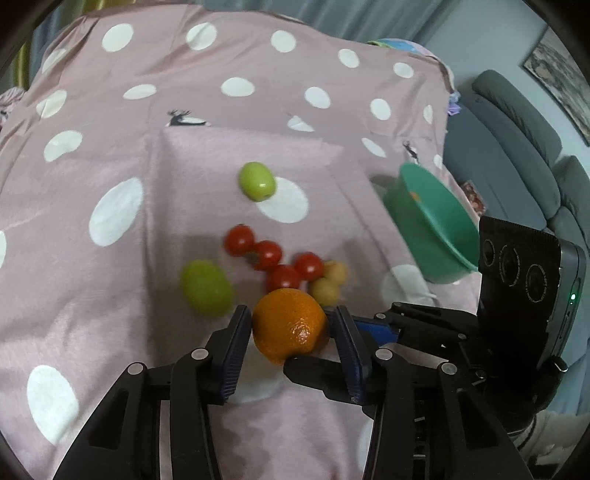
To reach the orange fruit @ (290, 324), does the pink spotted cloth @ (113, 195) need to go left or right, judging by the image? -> right
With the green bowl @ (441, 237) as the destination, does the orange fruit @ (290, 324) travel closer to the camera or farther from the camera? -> farther
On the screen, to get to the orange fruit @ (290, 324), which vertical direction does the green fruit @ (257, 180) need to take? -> down
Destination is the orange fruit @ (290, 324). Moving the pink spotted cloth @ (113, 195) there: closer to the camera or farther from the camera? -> closer
